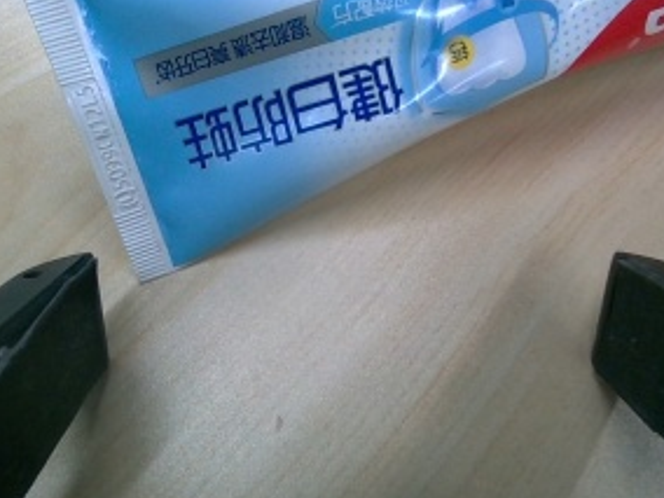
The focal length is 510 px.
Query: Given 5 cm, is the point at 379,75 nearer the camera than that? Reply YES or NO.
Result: NO
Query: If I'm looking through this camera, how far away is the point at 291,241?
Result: 10.9 cm
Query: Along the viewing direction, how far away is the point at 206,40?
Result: 9.4 cm
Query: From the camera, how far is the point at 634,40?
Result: 11.7 cm
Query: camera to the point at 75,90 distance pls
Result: 9.2 cm
